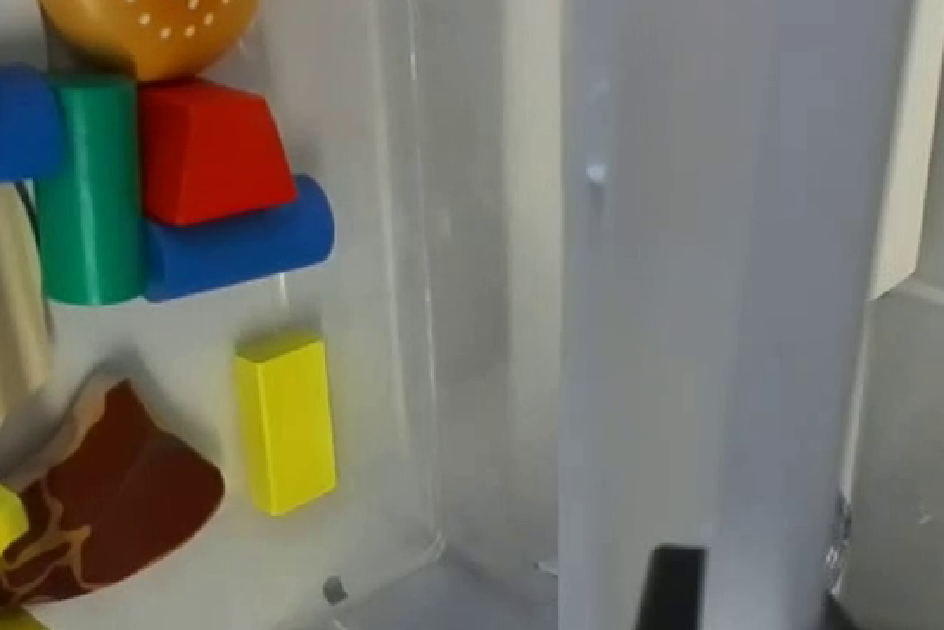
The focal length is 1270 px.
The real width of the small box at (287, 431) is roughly 1.3 inches.
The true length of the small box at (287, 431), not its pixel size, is 2.5 inches.
